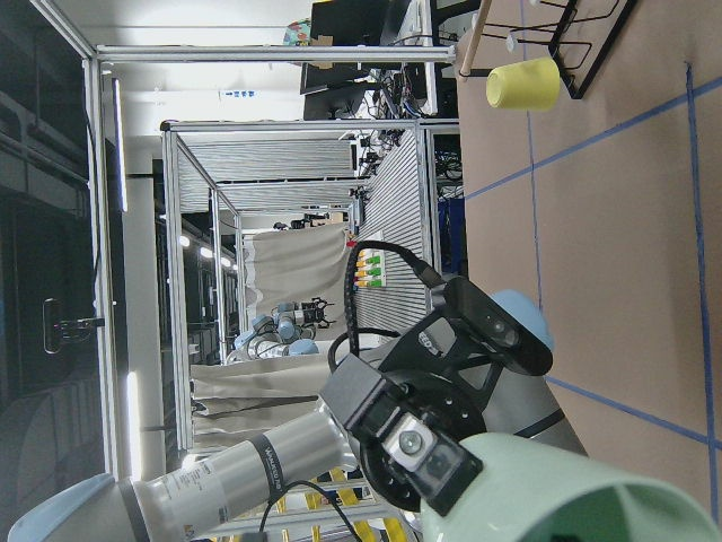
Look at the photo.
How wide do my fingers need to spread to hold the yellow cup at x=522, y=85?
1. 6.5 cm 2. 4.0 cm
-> 1. 6.5 cm
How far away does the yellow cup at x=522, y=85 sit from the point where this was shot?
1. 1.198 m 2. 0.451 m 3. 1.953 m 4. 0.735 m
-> 4. 0.735 m
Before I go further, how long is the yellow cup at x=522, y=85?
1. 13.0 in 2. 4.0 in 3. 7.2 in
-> 2. 4.0 in
